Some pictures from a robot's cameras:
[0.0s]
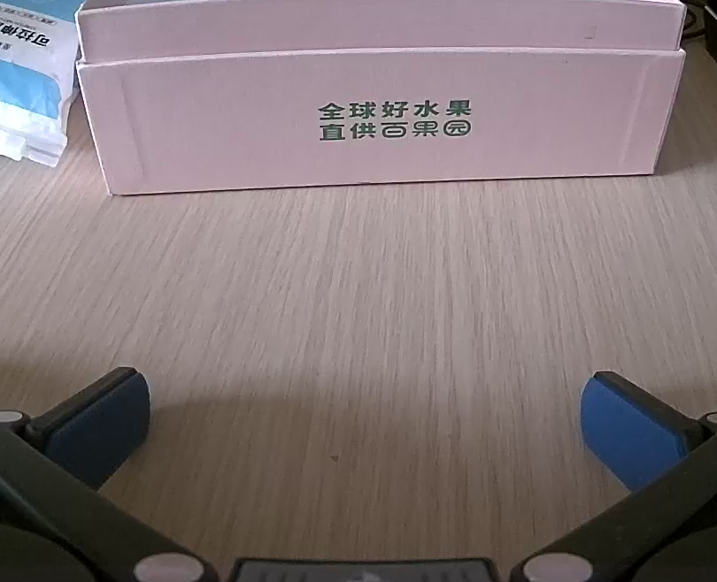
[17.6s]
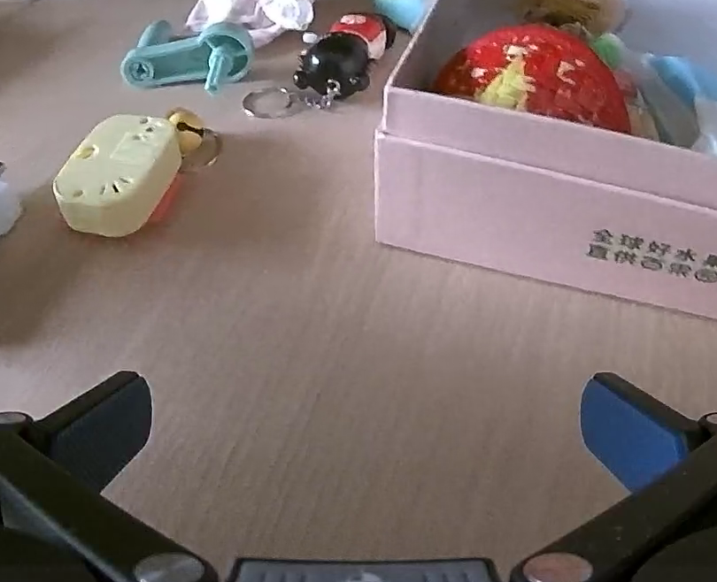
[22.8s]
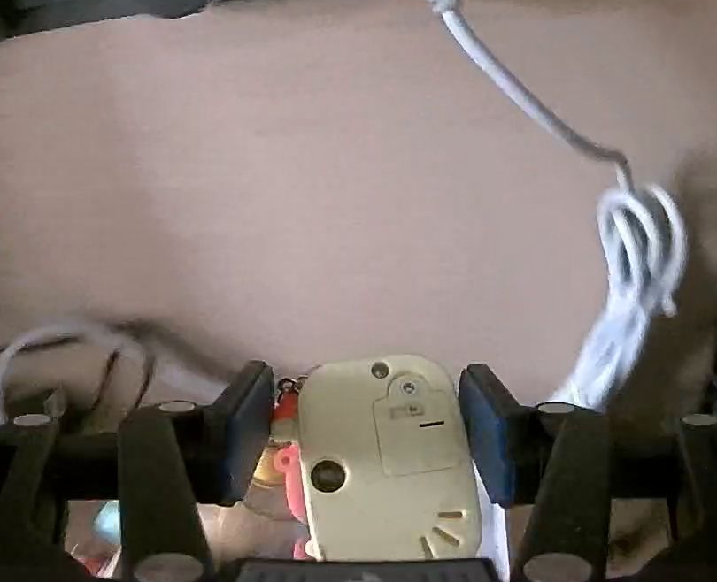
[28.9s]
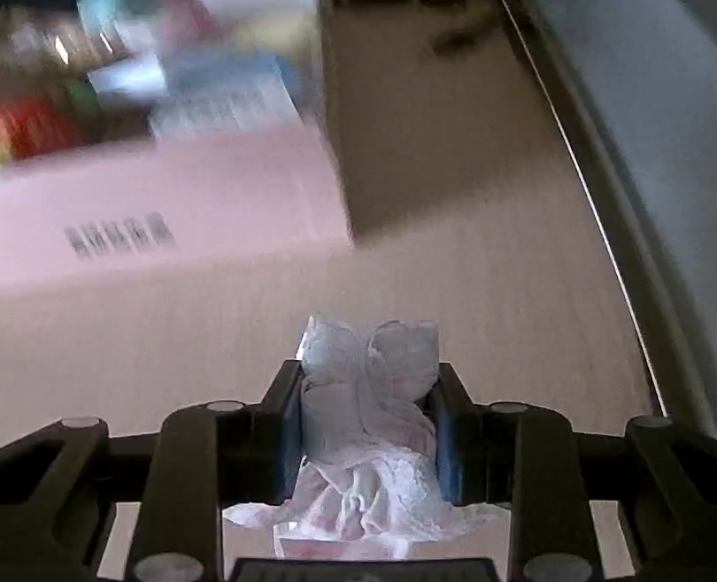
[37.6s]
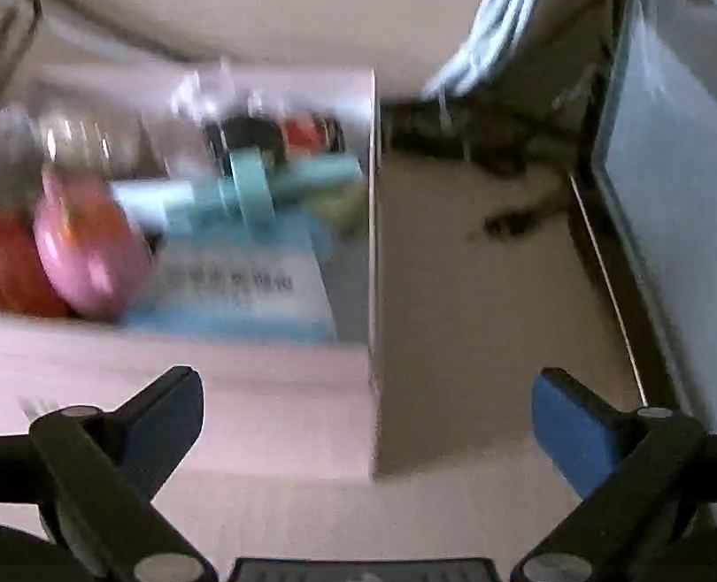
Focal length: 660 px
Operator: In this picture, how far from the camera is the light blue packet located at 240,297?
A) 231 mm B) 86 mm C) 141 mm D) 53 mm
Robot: A
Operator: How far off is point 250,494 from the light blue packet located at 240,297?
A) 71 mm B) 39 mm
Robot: A
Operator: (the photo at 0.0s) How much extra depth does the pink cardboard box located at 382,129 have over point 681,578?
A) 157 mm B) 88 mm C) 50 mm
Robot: A
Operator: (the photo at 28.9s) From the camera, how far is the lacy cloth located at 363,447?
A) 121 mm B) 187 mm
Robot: A
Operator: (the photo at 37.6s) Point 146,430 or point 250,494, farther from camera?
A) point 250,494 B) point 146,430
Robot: A
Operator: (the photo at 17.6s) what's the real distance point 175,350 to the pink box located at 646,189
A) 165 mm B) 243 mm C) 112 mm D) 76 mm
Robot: A
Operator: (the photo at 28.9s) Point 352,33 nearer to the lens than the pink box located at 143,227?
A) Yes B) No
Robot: B
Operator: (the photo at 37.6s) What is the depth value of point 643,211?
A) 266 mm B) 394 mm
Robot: A
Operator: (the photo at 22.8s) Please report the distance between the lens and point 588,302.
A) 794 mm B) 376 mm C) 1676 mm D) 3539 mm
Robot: B
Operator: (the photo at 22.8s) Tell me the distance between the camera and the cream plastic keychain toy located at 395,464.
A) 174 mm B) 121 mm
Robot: B
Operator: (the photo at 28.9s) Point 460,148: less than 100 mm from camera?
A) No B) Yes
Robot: A
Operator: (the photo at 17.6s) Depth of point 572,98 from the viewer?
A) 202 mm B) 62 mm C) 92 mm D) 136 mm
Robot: A
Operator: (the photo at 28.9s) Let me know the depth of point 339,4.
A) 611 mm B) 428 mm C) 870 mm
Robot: B
